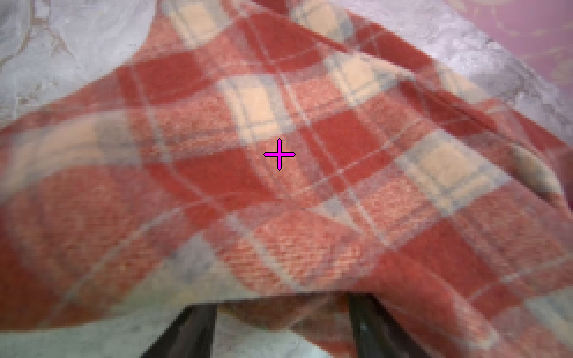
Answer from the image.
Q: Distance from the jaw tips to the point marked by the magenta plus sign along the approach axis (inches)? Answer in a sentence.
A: For the fingertips to be even with the point marked by the magenta plus sign, the arm must advance 2 in.
